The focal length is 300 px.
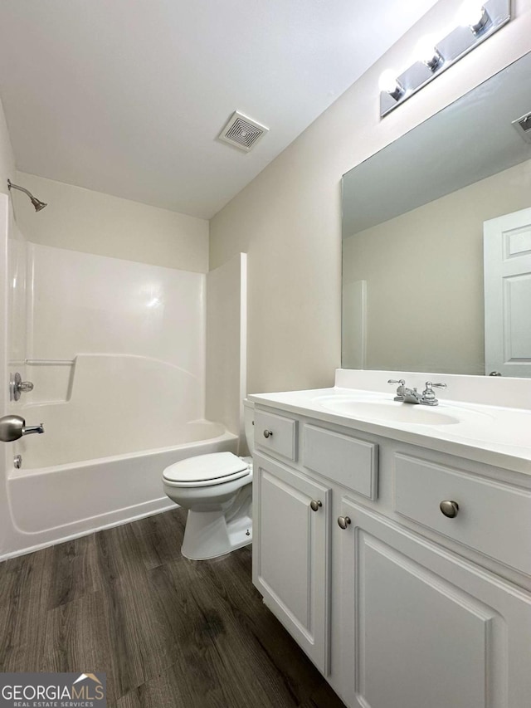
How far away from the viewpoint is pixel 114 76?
1.40 metres

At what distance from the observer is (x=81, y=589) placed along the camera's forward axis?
4.31ft

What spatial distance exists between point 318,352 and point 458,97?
1136 millimetres

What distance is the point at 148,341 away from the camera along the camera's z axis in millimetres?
2604

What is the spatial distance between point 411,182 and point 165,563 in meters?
2.06

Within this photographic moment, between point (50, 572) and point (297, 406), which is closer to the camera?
point (297, 406)

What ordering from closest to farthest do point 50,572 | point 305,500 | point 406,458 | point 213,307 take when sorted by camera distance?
point 406,458 < point 305,500 < point 50,572 < point 213,307

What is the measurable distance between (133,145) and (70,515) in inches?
87.6

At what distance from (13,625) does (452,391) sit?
6.06ft

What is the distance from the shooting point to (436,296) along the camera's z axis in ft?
3.76

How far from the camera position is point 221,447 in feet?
7.29

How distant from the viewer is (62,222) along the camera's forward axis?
2.25 meters

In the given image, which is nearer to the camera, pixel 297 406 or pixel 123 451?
pixel 297 406

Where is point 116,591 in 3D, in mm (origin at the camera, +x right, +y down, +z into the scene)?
(-645, 1027, 1303)

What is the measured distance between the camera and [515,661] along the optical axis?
48 cm

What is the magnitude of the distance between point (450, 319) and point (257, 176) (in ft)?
5.65

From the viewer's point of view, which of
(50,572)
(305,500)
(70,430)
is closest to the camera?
(305,500)

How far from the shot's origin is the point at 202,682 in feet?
3.07

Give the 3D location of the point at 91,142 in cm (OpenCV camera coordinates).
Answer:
(-105, -128, 183)

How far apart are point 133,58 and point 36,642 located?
2339 millimetres

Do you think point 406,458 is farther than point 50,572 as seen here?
No

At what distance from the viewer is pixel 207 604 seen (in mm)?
1235

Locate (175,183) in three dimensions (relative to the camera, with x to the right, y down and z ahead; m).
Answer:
(-0.68, -1.29, 2.27)
